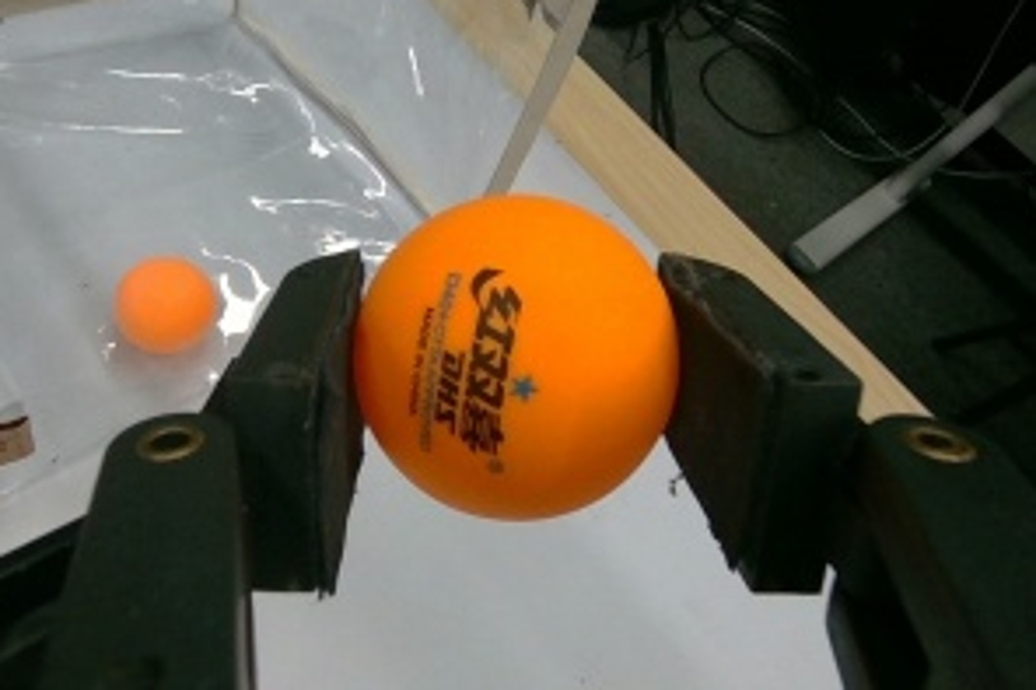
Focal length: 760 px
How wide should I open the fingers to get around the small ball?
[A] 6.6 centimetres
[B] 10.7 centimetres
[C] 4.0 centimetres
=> [C]
